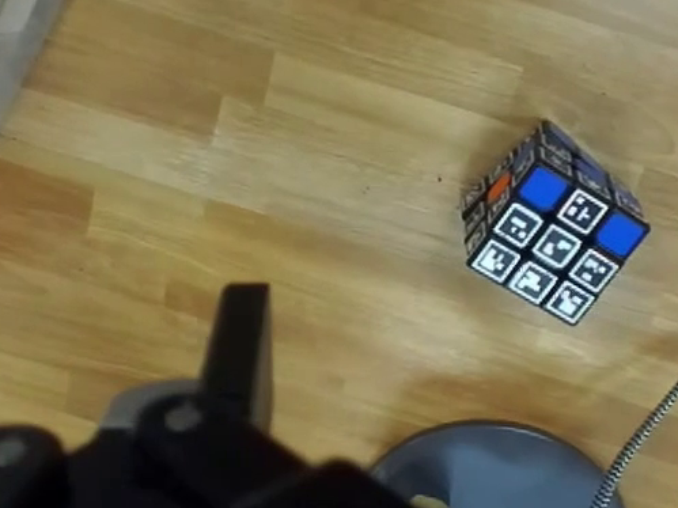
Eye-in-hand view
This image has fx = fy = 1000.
camera depth of point (x=455, y=315) (inches) = 20
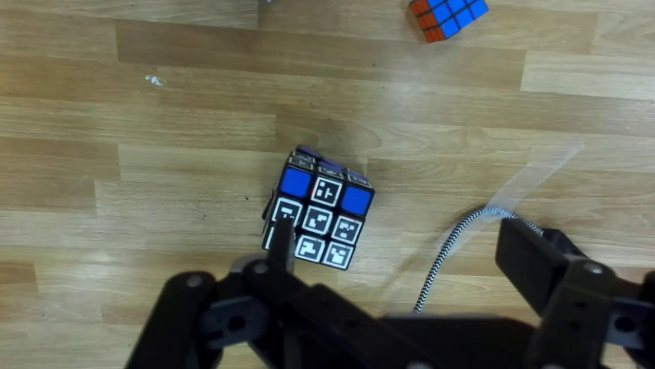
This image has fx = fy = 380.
camera depth of the lettered cube at (x=327, y=218) (inches) = 9
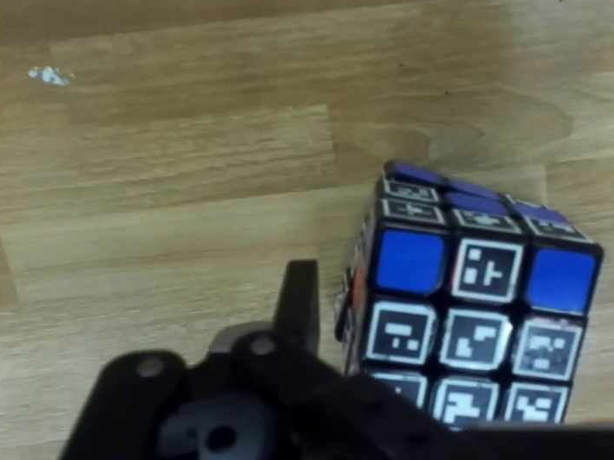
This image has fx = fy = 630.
camera depth of the lettered cube at (x=477, y=335) (inches) = 6
